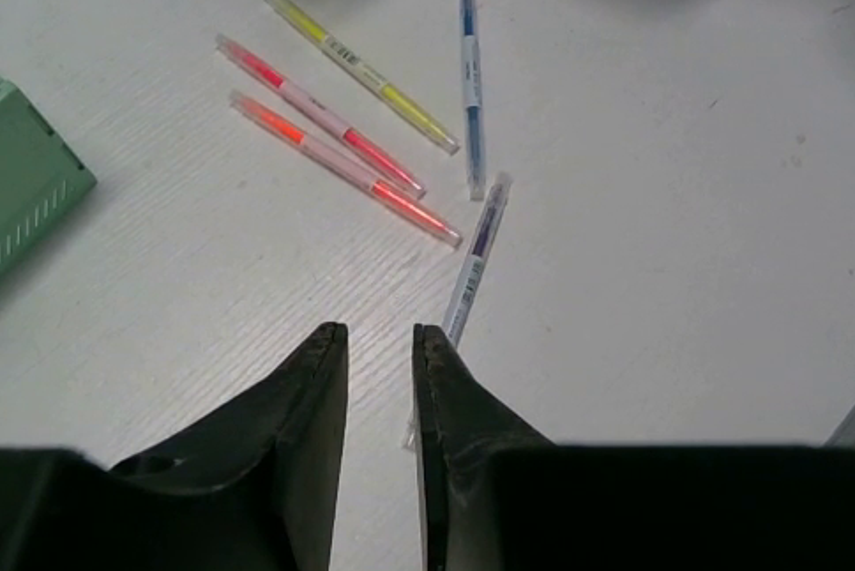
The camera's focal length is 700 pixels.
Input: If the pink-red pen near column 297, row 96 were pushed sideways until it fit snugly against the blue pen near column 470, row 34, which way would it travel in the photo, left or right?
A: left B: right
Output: B: right
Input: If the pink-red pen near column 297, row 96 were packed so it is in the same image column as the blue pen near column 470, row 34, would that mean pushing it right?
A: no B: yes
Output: B: yes
